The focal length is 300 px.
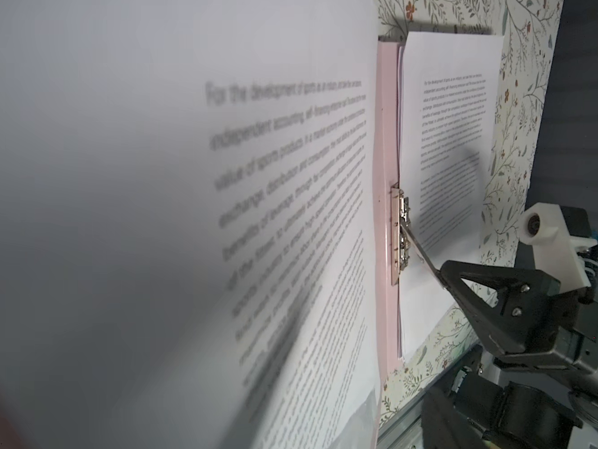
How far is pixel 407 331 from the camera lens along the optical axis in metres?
0.325

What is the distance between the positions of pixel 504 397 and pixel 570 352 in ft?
0.969

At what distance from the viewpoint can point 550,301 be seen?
0.222 meters

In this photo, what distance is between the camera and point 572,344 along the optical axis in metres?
0.190

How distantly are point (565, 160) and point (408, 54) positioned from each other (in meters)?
0.555

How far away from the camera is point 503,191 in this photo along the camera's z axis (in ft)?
1.542

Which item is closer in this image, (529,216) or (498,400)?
(529,216)

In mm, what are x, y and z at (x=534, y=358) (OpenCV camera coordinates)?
(174, 93, 208)

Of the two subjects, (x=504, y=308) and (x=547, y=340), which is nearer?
(x=547, y=340)

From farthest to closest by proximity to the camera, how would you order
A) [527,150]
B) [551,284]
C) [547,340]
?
[527,150] → [551,284] → [547,340]

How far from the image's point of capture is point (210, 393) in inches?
4.10

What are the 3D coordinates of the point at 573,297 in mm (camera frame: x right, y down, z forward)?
(204, 50, 207)

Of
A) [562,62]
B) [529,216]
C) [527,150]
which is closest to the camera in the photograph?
[529,216]

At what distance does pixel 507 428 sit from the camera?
37.5 centimetres

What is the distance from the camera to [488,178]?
1.379 feet

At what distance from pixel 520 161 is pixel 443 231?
29.0 centimetres

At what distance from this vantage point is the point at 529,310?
0.728 ft

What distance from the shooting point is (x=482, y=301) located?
0.234 metres

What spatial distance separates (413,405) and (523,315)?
237mm

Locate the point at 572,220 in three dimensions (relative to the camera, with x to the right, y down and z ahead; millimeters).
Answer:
(244, -3, 250)

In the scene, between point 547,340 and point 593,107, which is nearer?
point 547,340

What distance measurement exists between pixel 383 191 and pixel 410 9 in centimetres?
13.8

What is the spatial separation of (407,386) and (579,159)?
55.0cm
